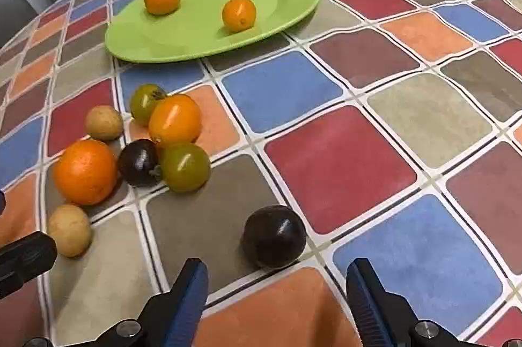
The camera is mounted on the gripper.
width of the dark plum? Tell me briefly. 31 mm
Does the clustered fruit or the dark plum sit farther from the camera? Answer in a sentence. The more distant is the clustered fruit.
